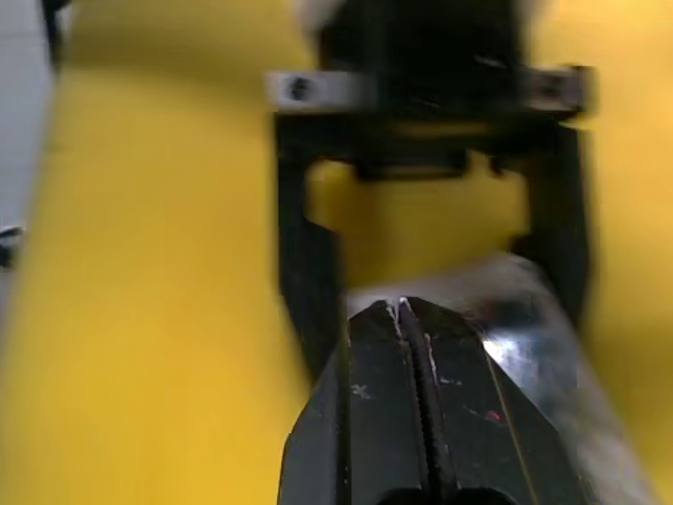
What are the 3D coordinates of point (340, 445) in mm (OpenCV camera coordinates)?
(0, 22, 64)

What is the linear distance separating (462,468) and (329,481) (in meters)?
0.01

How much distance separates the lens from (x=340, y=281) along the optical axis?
139mm

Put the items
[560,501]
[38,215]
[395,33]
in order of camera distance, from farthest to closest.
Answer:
[38,215] → [395,33] → [560,501]

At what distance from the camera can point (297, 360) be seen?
0.15 metres

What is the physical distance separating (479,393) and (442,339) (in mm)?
10

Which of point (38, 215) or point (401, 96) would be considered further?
point (38, 215)

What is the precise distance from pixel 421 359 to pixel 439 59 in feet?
0.25

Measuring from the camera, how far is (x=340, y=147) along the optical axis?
0.15 meters

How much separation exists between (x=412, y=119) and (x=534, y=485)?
8.7 centimetres

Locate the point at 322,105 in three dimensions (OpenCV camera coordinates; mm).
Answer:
(-3, -35, 135)

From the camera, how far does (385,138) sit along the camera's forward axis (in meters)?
0.14

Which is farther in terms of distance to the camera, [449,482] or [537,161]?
[537,161]

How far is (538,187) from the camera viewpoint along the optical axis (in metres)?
0.15

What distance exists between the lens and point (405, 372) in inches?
2.77

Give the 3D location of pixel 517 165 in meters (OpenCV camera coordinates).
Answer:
(0.052, -0.025, 0.161)

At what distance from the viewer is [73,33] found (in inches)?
9.22

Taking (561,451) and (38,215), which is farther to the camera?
(38,215)

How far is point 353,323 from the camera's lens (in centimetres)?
8.1

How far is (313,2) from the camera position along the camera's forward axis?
0.15 meters

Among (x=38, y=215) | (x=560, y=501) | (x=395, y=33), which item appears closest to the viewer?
(x=560, y=501)

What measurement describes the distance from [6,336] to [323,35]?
0.405ft
